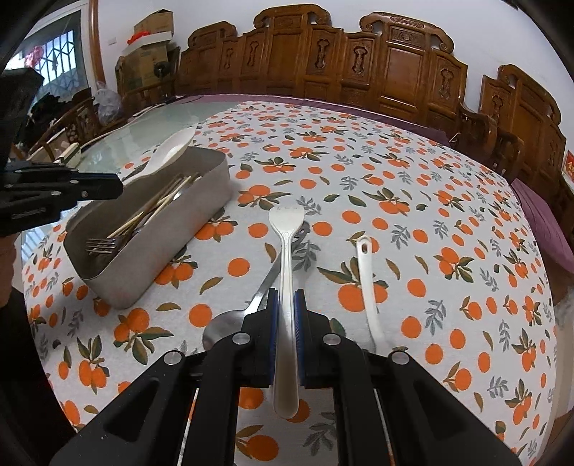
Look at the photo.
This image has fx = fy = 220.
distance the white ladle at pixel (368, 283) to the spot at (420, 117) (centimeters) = 114
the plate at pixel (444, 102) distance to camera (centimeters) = Not in frame.
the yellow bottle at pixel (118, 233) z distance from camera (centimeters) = Yellow bottle not visible.
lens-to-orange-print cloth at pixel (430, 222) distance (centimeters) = 24
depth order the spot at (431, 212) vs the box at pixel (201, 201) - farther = spot at (431, 212)
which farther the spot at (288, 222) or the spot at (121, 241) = spot at (121, 241)
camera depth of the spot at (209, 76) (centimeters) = 128
